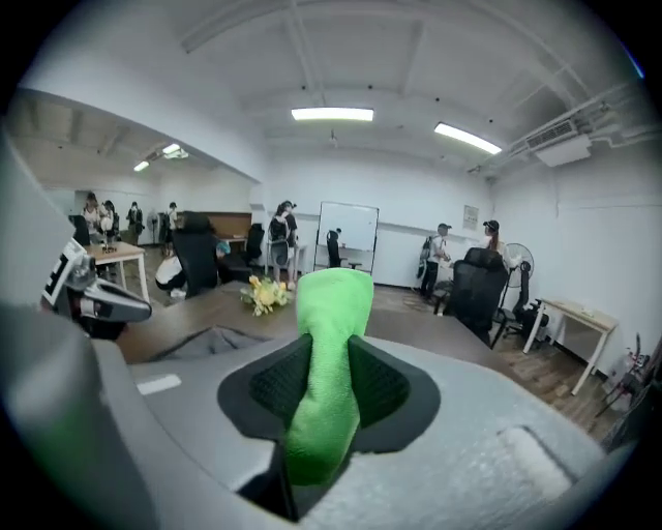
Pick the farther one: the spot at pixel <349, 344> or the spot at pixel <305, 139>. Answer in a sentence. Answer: It's the spot at pixel <305, 139>.
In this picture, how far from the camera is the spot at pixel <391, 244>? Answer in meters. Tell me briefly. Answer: Approximately 3.37 meters.
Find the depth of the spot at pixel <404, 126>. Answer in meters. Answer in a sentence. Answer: The spot at pixel <404, 126> sits about 2.26 meters away.
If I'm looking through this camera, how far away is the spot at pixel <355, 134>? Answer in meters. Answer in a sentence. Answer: The depth is 2.73 meters.
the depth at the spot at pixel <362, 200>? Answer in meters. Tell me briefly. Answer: Roughly 3.29 meters from the viewpoint.
